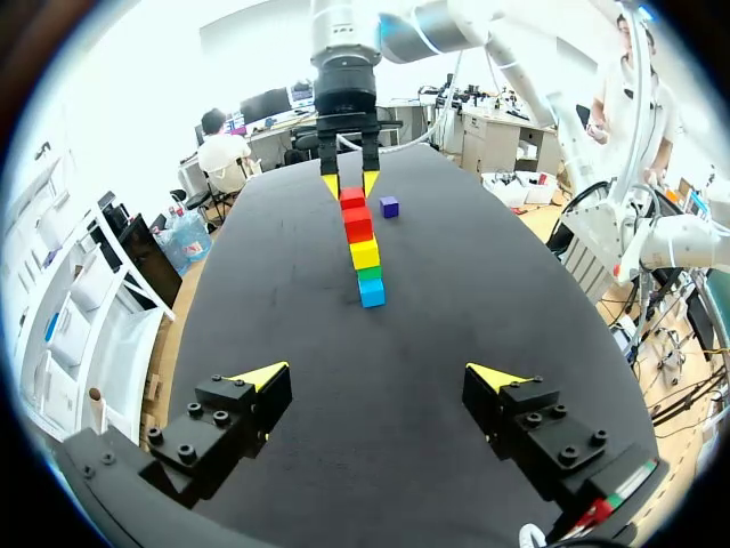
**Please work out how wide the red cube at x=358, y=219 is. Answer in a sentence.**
The width of the red cube at x=358, y=219 is 0.032 m.

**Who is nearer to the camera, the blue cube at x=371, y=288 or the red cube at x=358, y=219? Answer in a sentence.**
Between the blue cube at x=371, y=288 and the red cube at x=358, y=219, the lens is nearest to the red cube.

